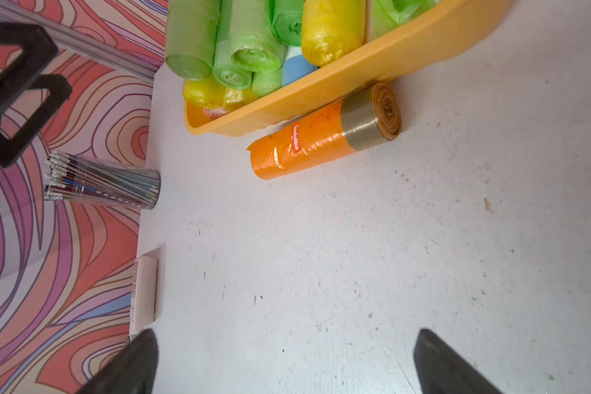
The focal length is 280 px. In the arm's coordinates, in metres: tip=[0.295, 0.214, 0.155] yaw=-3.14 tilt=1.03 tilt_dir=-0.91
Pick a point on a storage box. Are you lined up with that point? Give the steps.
Storage box: pixel (454, 25)
Spot straight below the gripper: (437, 310)
Offset right in the image: about 0.049 m
Offset up in the image: about 0.149 m
Image right, in the arm's axes = (cos(yaw), sin(yaw)) = (cos(-3.14), sin(-3.14)) = (-1.000, -0.002)
Image up, in the arm's axes = (-sin(yaw), cos(yaw)) = (0.002, -1.000)
Move = offset right * image right + offset up * image up = 0.049 * (-1.000, -0.002) + 0.149 * (0.002, -1.000) = (-0.049, -0.149) m
New position = tip + move = (0.295, 0.214) + (-0.049, -0.149) = (0.246, 0.065) m
Distance to move = sqrt((-0.049)^2 + (-0.149)^2) = 0.157 m
Lined up (within 0.02 m)? 0.157 >= 0.02, so no
